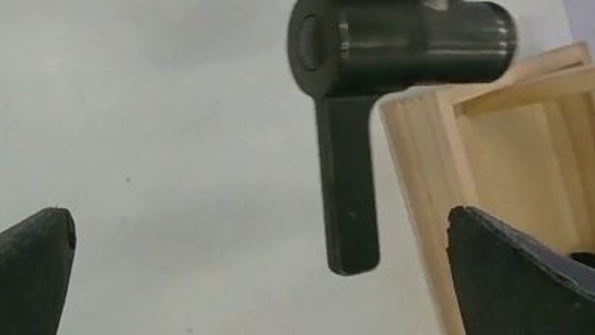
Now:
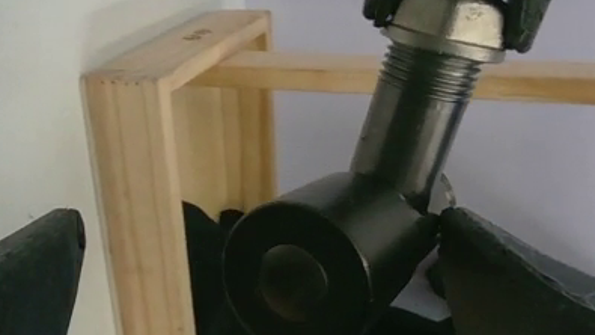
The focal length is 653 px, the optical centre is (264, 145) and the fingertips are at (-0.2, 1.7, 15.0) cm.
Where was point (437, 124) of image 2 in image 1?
out of view
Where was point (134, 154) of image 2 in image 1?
[429, 162]
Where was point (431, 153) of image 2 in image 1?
out of view
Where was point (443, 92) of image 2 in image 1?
out of view
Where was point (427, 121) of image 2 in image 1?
out of view
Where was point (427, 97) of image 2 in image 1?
out of view
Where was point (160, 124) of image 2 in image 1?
[444, 130]
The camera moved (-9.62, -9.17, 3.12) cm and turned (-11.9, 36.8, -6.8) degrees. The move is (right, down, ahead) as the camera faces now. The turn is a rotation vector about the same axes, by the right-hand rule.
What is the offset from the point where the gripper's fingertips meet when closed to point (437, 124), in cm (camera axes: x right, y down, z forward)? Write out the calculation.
Match in image 1: out of view, so can't triangulate
Depth ≈ 13.2 cm
Right of the camera = (x - centre x) · depth / focal length = (437 - 264) · 13.2 / 653 = 3.5 cm
Down from the camera = (y - centre y) · depth / focal length = (124 - 145) · 13.2 / 653 = -0.4 cm
From the fingertips = (right, down, depth) - fingertips = (3.5, -0.4, 13.2) - (-0.2, 1.7, 15.0) = (3.7, -2.1, -1.8) cm
Would closing now pinch that exact spot? no
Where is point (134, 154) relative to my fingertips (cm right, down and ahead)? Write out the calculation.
Match in image 1: (429, 162)
Lens distortion: small
Without the rotation = (429, 162) rotated by (11.9, -36.8, 6.8) degrees = (-4, 12)
Parallax in y = 12 - 154 = -142 px
Pixels from centre = 12 - 145 = -133 px
Depth = (focal length · move down - pixels from centre · move ahead) / parallax = (653 · (-9.17) - (-133) · 3.12) / (-142) = (-5988.01 - (-414.96)) / (-142) = -5573.05 / (-142) = 39.2 cm
Right of the camera = (x - centre x) · depth / focal length = (134 - 264) · 39.2 / 653 = -7.8 cm
Down from the camera = (y - centre y) · depth / focal length = (154 - 145) · 39.2 / 653 = 0.5 cm
From the fingertips = (right, down, depth) - fingertips = (-7.8, 0.5, 39.2) - (-0.2, 1.7, 15.0) = (-7.6, -1.2, 24.2) cm
Would closing now pinch that exact spot? no
